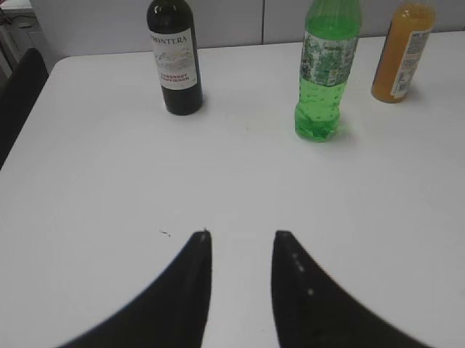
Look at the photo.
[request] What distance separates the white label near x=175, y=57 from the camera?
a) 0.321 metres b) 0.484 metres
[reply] b) 0.484 metres
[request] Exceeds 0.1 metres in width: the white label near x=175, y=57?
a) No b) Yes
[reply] a) No
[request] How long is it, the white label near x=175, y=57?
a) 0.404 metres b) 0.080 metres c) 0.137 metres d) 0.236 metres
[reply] b) 0.080 metres
